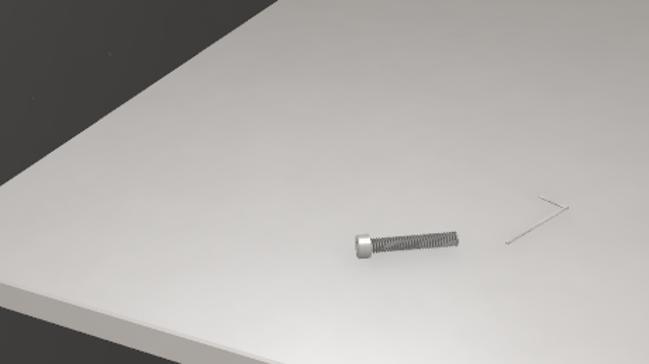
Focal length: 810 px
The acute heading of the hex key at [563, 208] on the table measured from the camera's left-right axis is 41°.
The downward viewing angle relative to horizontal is 30°.
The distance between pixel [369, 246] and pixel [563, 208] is 17.4 centimeters.
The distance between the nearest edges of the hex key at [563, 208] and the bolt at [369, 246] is 3.9 centimeters.
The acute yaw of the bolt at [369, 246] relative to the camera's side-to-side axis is 6°.
